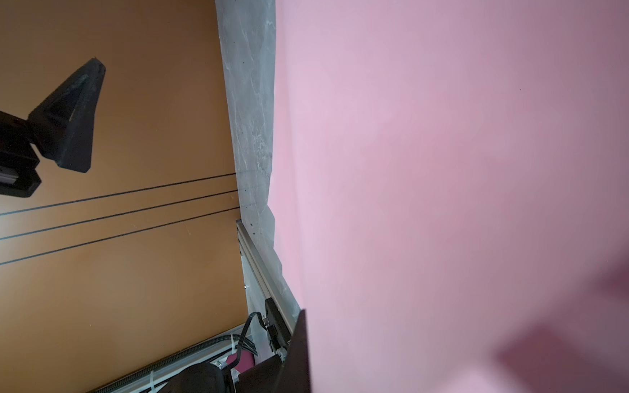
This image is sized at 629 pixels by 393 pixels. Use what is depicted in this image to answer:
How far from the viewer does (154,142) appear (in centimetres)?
41.3

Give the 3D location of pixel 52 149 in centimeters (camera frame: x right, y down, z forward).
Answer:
(-19.6, -3.3, 17.8)

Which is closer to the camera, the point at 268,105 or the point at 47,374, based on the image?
the point at 268,105

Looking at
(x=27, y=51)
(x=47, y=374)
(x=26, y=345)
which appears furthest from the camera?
(x=47, y=374)

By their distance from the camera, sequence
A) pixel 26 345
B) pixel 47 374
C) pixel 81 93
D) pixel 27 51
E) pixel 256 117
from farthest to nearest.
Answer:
pixel 47 374 > pixel 26 345 > pixel 27 51 > pixel 256 117 > pixel 81 93

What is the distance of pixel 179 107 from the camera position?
1.356 feet

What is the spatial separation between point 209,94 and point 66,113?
0.26 meters

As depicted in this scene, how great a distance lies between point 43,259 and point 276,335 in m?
0.40

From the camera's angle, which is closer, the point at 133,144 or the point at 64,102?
the point at 64,102

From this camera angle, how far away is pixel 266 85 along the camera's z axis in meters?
0.22

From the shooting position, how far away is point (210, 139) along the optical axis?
0.45 meters

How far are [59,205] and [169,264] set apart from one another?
0.646ft

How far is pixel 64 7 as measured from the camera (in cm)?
31.5

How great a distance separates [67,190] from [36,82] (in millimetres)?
149

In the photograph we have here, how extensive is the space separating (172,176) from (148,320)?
294mm

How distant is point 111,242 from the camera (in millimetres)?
434

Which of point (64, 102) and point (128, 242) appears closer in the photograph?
point (64, 102)

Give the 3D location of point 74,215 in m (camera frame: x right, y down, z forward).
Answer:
(-0.394, 0.029, 0.396)

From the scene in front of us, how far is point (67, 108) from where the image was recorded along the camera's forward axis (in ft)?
0.62

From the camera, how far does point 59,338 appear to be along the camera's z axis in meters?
0.44

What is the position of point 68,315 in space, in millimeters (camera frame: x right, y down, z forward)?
(-438, 196, 437)

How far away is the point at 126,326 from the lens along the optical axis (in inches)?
19.55

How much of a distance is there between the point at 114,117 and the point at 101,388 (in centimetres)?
51.1
